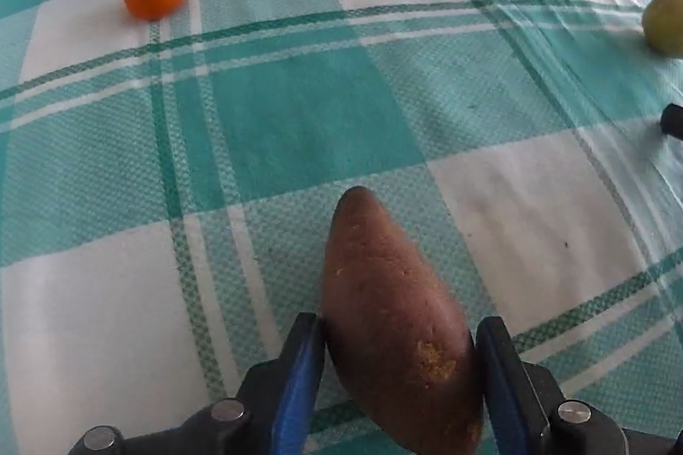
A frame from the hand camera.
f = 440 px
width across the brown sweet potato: 36 millimetres
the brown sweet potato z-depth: 99 millimetres
